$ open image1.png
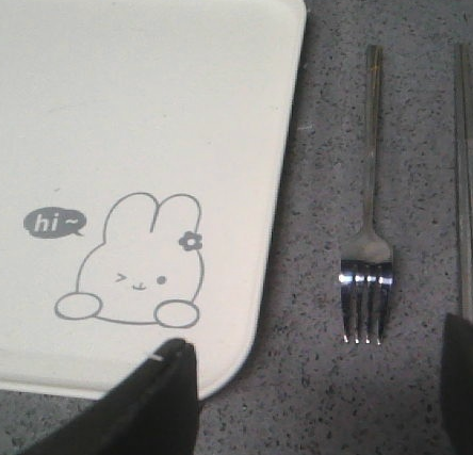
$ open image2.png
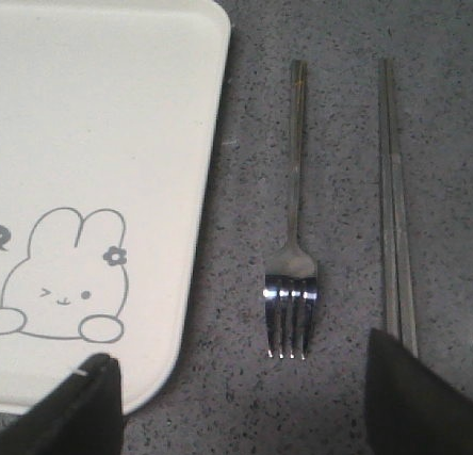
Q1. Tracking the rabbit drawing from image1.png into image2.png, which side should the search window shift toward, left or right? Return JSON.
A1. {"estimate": "left"}

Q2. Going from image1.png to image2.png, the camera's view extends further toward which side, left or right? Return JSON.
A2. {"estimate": "right"}

